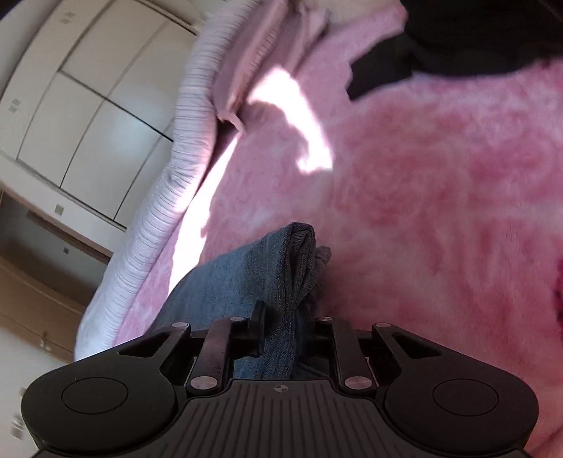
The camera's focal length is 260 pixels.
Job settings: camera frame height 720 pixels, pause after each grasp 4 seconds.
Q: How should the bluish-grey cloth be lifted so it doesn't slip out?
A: Pinch a thick fold of it firmly between the fingers and raise it slowly.
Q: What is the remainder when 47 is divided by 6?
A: 5
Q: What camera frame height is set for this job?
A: The camera frame height is set to 720 pixels.
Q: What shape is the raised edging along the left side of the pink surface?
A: Long and rounded, like a tube
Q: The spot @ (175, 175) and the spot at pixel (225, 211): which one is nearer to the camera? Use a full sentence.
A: In the comparison between the spot @ (175, 175) and the spot at pixel (225, 211), the closer to the camera is the spot at pixel (225, 211).
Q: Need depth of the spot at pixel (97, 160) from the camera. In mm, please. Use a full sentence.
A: The z-distance from the camera to the spot at pixel (97, 160) is 1653 mm.
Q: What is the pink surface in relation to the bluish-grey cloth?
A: The pink surface is underneath and beside the bluish-grey cloth.
